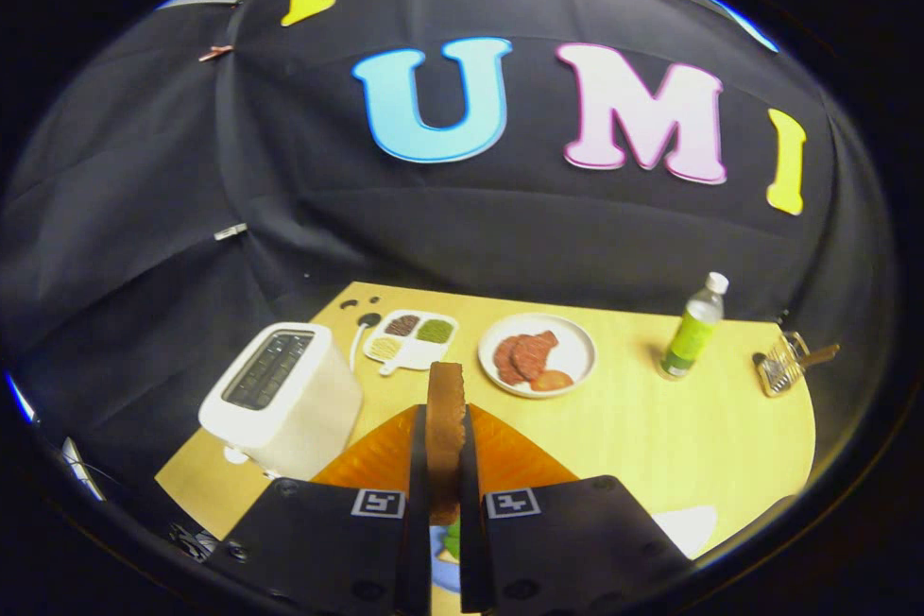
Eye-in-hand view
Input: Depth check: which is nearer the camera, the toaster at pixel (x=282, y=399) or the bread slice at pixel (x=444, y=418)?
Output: I'd say the bread slice.
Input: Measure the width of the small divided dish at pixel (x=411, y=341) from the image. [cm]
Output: Around 17.5 centimetres, I'd say.
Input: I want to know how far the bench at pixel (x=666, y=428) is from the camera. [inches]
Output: 13.3 inches.
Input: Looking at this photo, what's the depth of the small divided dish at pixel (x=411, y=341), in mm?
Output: The depth is 567 millimetres.
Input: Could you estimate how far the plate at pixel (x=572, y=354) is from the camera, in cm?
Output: Looks like 51.5 centimetres.
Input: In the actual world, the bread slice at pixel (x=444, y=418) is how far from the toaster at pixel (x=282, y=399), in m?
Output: Straight line: 0.255 metres.
